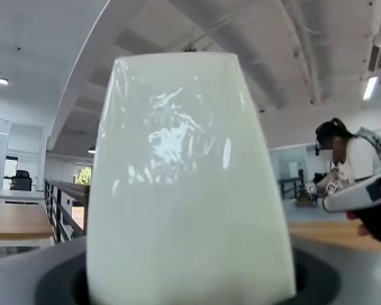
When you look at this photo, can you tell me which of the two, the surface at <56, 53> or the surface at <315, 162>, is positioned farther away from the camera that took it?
The surface at <315, 162>.
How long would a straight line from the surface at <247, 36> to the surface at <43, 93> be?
About 16.4 ft.
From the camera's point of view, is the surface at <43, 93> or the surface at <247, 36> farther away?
The surface at <43, 93>.
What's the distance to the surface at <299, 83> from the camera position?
About 13.3 ft.
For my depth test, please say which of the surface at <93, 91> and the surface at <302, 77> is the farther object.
The surface at <93, 91>.
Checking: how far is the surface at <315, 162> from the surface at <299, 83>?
About 9.6 ft.
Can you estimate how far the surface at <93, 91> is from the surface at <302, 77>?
About 17.8 ft.
